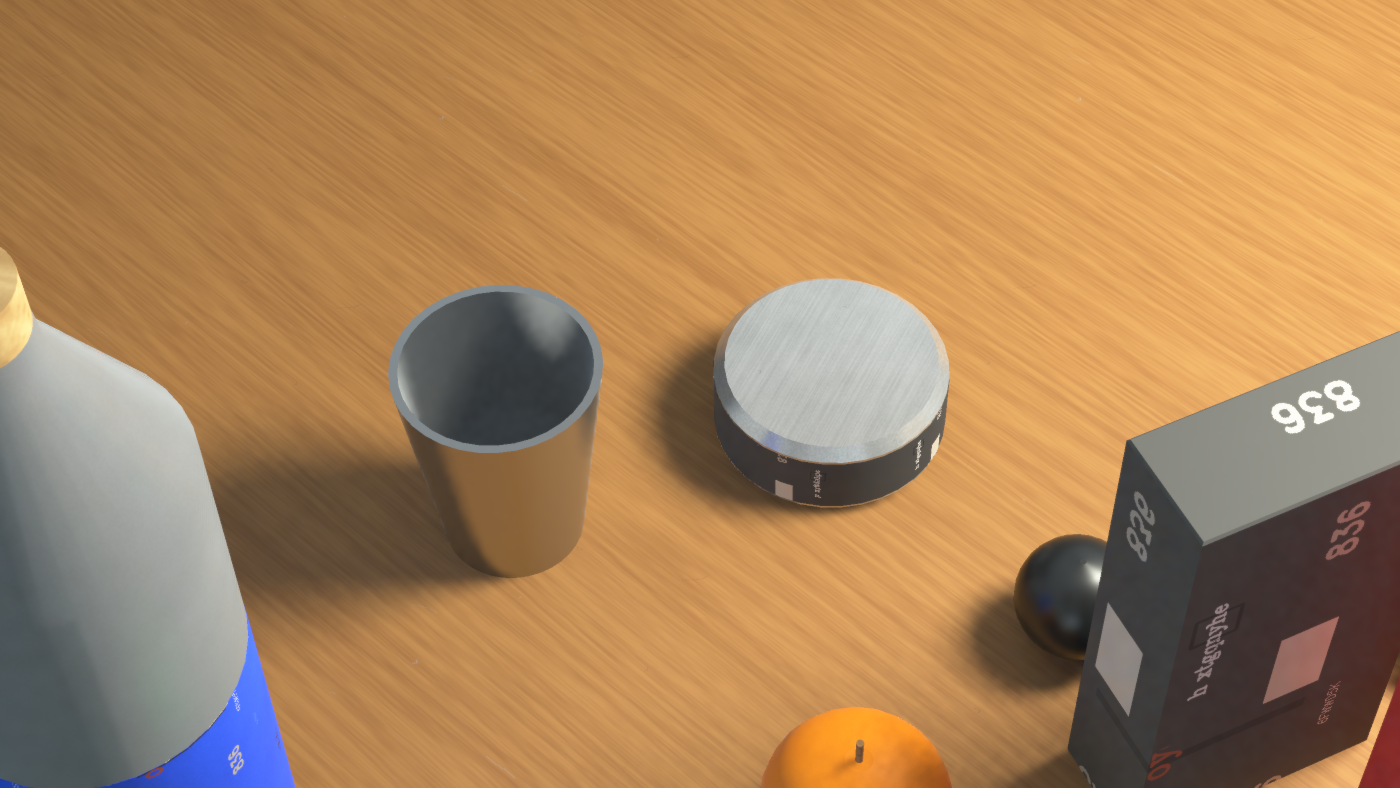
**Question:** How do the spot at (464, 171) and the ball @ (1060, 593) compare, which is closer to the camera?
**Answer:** the ball @ (1060, 593)

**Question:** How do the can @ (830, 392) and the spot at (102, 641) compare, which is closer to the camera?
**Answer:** the spot at (102, 641)

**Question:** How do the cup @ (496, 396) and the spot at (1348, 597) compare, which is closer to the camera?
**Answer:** the spot at (1348, 597)

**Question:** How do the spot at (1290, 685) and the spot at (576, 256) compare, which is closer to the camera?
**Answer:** the spot at (1290, 685)

